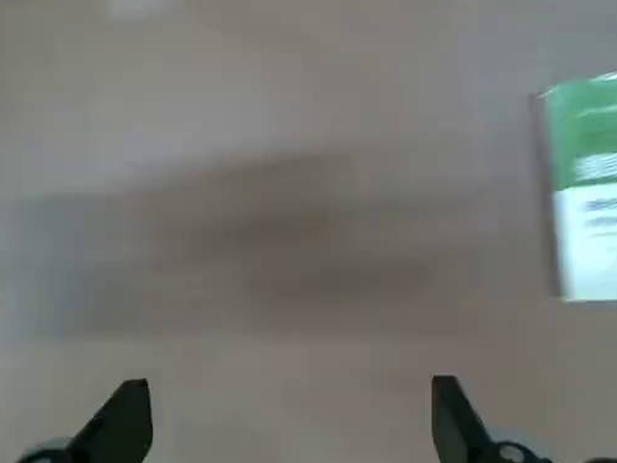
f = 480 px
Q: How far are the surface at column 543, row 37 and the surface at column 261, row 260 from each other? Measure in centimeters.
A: 46.4
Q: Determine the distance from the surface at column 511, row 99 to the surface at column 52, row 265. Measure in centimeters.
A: 79.7
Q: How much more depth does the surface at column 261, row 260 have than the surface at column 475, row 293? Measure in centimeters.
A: 10.5
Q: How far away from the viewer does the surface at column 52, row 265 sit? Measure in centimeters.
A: 86.6
